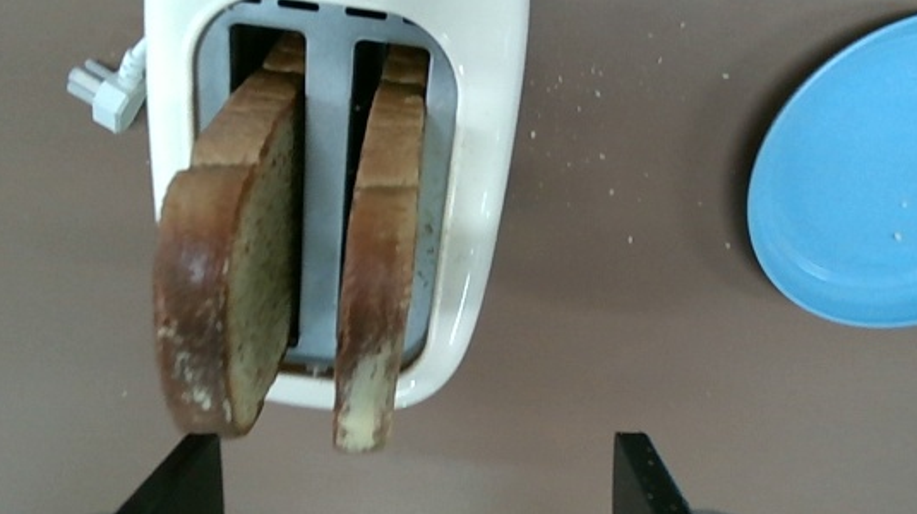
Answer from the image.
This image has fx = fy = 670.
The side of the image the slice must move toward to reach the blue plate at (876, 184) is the right.
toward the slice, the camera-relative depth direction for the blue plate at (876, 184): closer
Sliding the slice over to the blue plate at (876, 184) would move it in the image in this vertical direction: up.
